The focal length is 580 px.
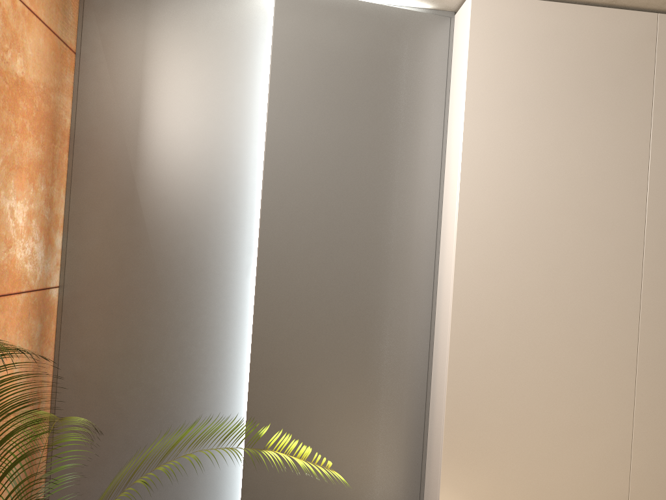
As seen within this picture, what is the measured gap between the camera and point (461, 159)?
232cm

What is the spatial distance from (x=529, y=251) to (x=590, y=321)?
0.39 m

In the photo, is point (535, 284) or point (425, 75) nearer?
point (535, 284)

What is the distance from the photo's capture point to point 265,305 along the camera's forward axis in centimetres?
234

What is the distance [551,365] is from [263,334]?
118cm

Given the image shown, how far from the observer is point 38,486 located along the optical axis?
2319 mm

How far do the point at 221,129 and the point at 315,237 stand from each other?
0.61 meters

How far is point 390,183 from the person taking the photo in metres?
2.48

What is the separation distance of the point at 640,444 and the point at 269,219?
1.79m

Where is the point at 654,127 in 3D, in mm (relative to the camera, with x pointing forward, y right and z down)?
(2397, 1336, -509)

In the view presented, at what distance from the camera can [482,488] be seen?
7.63 ft

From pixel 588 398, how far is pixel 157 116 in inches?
84.1

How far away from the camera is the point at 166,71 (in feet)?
7.98

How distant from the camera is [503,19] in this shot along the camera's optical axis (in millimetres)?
2339

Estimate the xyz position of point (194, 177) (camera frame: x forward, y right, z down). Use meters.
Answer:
(2.44, -0.59, -0.31)

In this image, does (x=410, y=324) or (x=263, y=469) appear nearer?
(x=263, y=469)

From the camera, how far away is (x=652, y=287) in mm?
2393

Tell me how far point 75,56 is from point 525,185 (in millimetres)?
1932

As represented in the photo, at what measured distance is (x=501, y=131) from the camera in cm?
234

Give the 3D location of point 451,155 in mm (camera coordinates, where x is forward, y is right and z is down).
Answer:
(2464, 504, -402)
